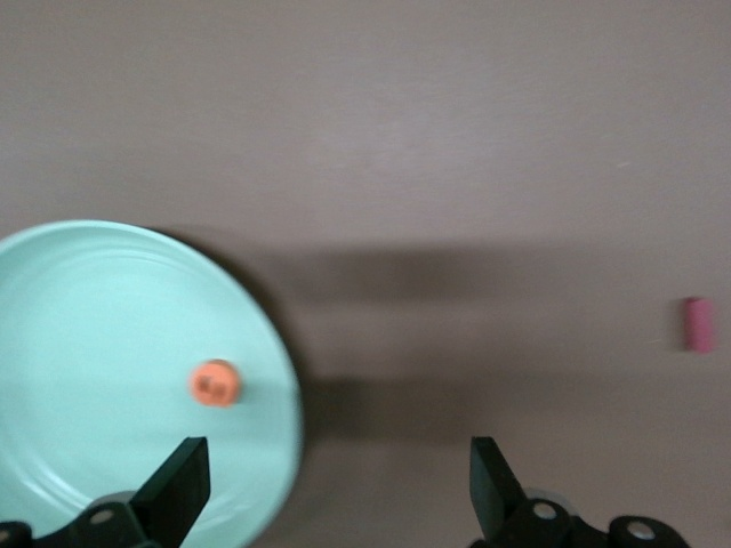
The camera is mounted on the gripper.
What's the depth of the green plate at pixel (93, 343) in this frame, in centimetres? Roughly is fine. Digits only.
25
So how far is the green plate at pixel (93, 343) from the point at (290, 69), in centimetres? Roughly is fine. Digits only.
18
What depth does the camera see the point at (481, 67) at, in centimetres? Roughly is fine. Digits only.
21
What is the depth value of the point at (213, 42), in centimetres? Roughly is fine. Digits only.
22
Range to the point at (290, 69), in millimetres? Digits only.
219
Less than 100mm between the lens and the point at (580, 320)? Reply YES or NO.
NO
